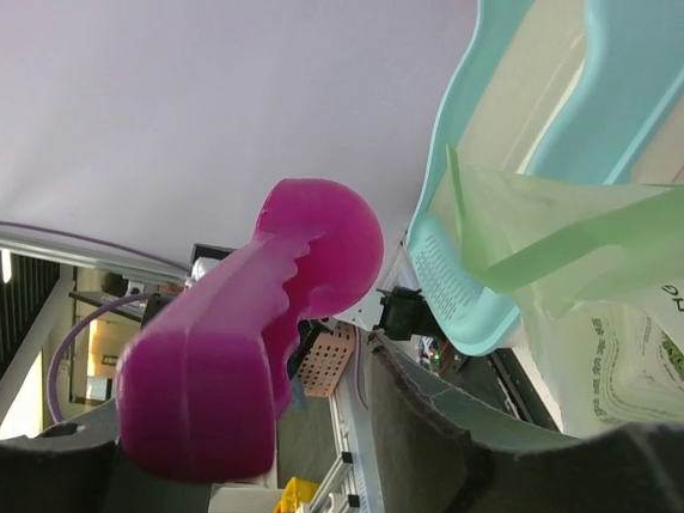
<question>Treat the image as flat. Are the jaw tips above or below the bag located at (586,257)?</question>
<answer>Below.</answer>
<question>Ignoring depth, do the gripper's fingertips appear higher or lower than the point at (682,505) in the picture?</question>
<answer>Higher.</answer>
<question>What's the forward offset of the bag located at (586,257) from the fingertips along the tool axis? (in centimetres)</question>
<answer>8.1 centimetres.</answer>
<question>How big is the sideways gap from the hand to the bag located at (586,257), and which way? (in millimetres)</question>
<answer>Right by 150 millimetres.</answer>
